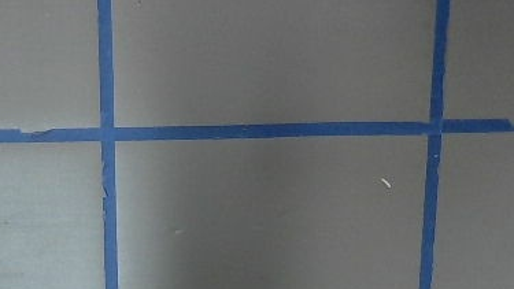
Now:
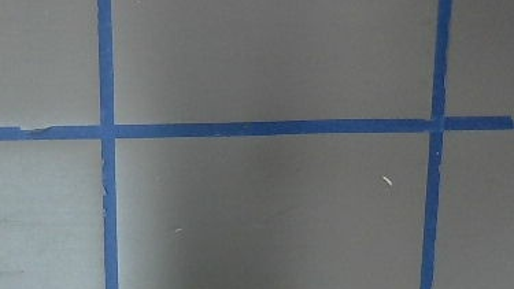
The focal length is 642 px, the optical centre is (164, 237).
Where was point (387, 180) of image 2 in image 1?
[385, 182]
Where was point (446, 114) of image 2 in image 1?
[444, 117]
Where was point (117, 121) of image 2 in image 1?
[117, 123]
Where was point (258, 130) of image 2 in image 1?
[257, 133]
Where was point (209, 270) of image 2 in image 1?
[208, 272]
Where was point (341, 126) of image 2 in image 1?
[340, 129]
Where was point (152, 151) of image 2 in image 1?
[152, 153]
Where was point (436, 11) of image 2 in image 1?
[434, 14]
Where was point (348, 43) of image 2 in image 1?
[347, 46]
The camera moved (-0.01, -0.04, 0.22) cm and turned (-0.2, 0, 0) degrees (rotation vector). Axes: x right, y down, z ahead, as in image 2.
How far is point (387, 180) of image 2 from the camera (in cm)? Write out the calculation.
Match in image 1: (385, 182)
Lens distortion: small
With the camera's turn undone = (385, 182) rotated by (0.2, 0, 0) degrees = (385, 180)
Shift in x = 385 − 387 = -2 px, too small to triangulate
Estimated depth ≈ 47.0 cm
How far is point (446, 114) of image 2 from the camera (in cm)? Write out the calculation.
Match in image 1: (444, 117)
Lens distortion: small
With the camera's turn undone = (444, 117) rotated by (0.2, 0, 0) degrees = (444, 115)
Shift in x = 444 − 446 = -2 px, too small to triangulate
Estimated depth ≈ 46.1 cm
